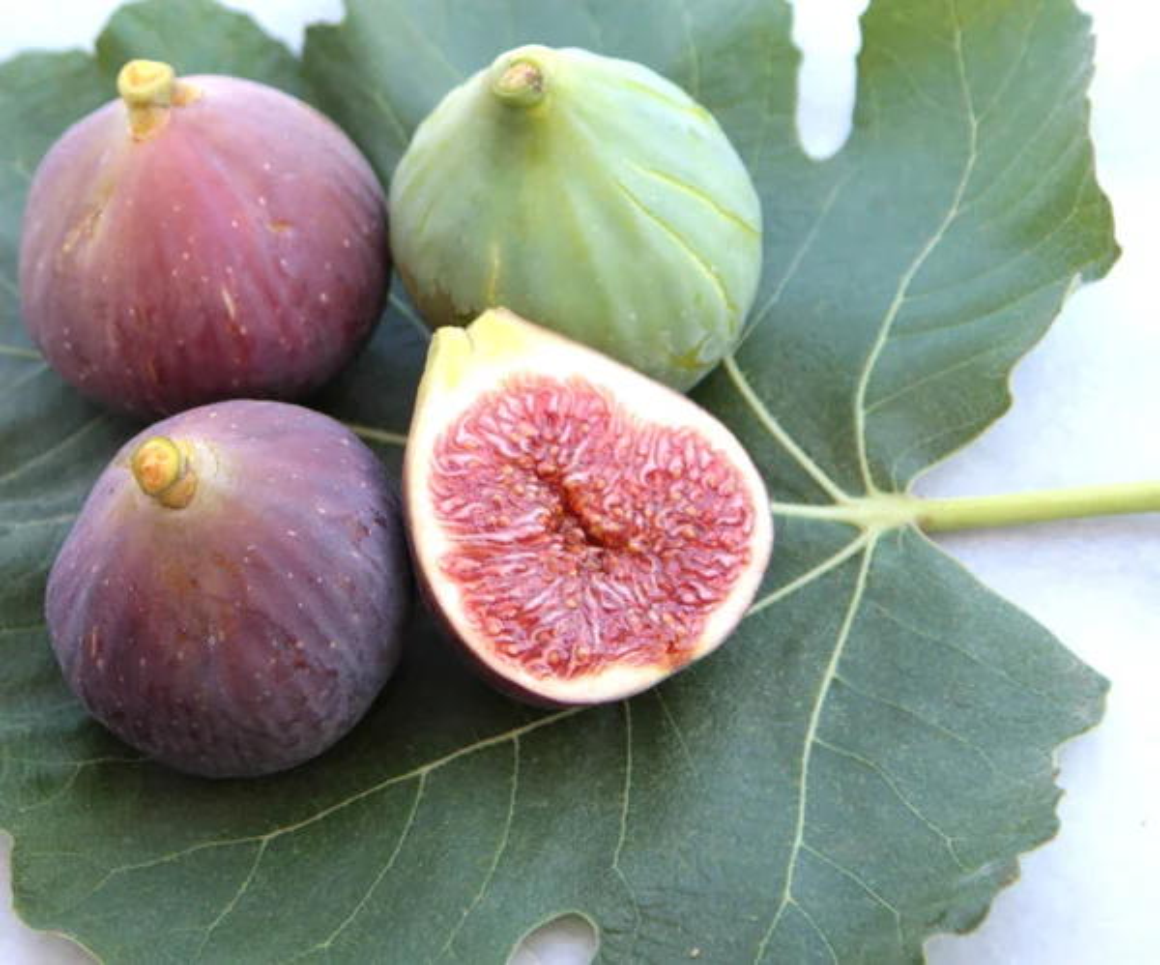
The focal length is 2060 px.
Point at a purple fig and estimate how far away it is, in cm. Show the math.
Location: (234, 590)
Edges: (142, 749), (331, 420)
Span in pixels = √((331 − 142)² + (749 − 420)²) = 379 px
Real span ≈ 4.9 cm
Depth = focal length × real span ÷ span in pixels = 2060 × 4.9 ÷ 379 = 26.6 cm
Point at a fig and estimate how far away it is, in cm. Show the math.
Location: (575, 515)
Edges: (432, 345), (698, 658)
Span in pixels = √((698 − 432)² + (658 − 345)²) = 411 px
Real span ≈ 5.7 cm
Depth = focal length × real span ÷ span in pixels = 2060 × 5.7 ÷ 411 = 28.6 cm
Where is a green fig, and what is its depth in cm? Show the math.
Location: (580, 209)
Edges: (410, 144), (758, 279)
Span in pixels = √((758 − 410)² + (279 − 144)²) = 373 px
Real span ≈ 5.1 cm
Depth = focal length × real span ÷ span in pixels = 2060 × 5.1 ÷ 373 = 28.2 cm
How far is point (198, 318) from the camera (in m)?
0.285
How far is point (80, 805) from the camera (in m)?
0.294
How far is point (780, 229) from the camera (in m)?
0.322
